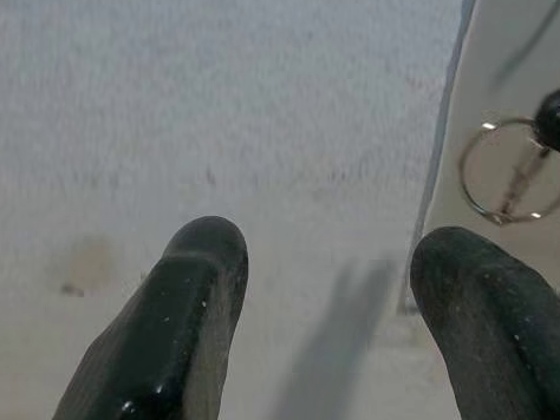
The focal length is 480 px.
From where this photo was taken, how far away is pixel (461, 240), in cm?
Measured from the camera, pixel (461, 240) is 9.1 centimetres away.
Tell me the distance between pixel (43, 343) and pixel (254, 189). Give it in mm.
Straight-line distance, pixel (43, 343) to pixel (254, 189): 103 millimetres.
